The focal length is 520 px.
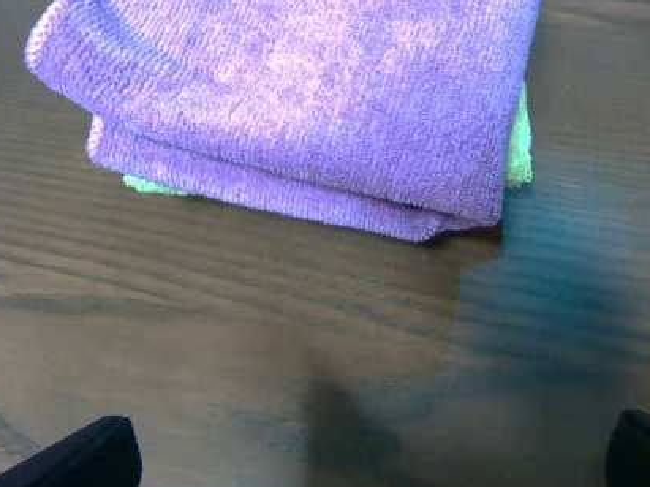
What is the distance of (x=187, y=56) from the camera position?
0.162 m

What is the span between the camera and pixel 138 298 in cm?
21.2

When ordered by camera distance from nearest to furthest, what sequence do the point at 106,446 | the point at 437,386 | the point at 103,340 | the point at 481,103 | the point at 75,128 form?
the point at 106,446 < the point at 481,103 < the point at 437,386 < the point at 103,340 < the point at 75,128

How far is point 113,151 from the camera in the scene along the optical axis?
0.172 meters

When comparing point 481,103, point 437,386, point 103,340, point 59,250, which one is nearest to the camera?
point 481,103

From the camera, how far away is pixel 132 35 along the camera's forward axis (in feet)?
0.544

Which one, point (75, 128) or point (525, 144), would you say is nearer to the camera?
point (525, 144)

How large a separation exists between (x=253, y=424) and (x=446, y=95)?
126mm

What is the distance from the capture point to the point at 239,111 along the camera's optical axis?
157 millimetres

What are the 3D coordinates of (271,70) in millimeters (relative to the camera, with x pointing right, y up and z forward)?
(-16, 51, 155)

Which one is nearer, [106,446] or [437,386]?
[106,446]

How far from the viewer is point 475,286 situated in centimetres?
19.0

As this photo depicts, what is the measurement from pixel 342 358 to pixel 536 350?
69 mm

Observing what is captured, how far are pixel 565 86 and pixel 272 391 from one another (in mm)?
187

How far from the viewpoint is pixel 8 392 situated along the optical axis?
0.660 feet

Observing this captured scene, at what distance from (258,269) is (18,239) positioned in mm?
114

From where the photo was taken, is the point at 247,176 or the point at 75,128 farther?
the point at 75,128

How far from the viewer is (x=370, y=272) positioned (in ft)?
0.658

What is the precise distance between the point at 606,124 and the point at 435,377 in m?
0.137

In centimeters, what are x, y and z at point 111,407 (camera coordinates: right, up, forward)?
(-7.8, -6.0, 19.1)

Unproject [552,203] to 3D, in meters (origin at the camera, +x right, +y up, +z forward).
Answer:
(0.093, 0.016, 0.203)

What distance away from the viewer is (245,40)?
160 mm

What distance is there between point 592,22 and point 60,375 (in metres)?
0.288
